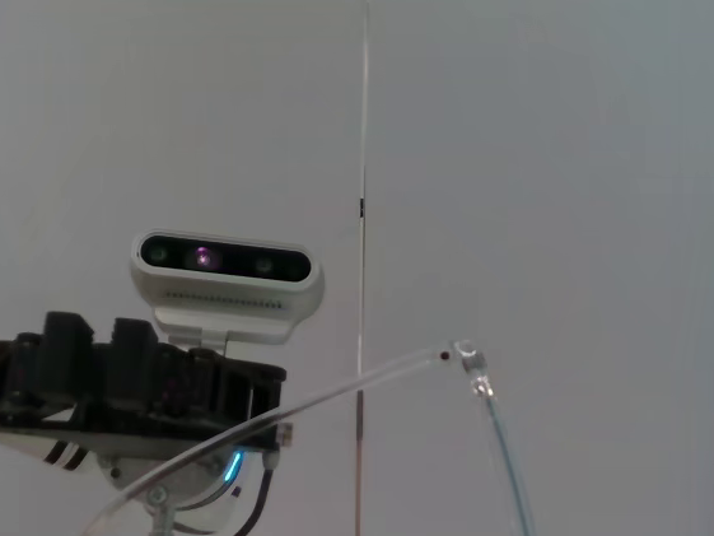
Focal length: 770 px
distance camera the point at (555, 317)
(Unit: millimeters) 687 mm
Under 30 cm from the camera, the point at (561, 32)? no
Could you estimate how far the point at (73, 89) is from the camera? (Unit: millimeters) 644 mm
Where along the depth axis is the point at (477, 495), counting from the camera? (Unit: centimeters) 70.7 cm
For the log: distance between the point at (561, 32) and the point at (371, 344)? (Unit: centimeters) 31.4 cm
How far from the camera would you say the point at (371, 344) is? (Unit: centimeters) 68.2 cm
